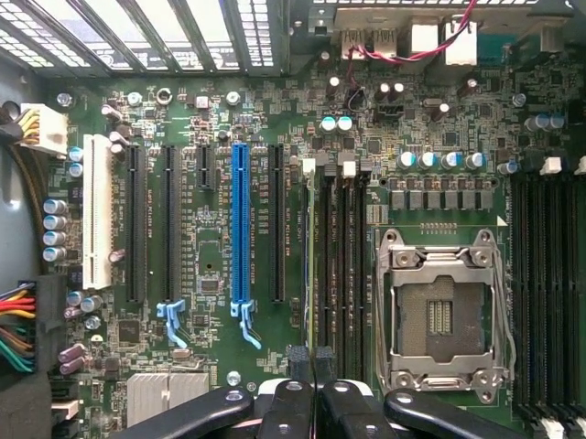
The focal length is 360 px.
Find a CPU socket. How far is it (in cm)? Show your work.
Location: (442, 333)
Edge pixels: (442, 389), (443, 246)
Span in pixels = √((443 − 442)² + (389 − 246)²) = 143 px
True span ≈ 8.3 cm
Depth = focal length × true span ÷ span in pixels = 360 × 8.3 ÷ 143 = 20.9 cm
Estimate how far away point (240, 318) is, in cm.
21.1
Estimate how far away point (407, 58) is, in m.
0.183
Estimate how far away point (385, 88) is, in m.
0.203
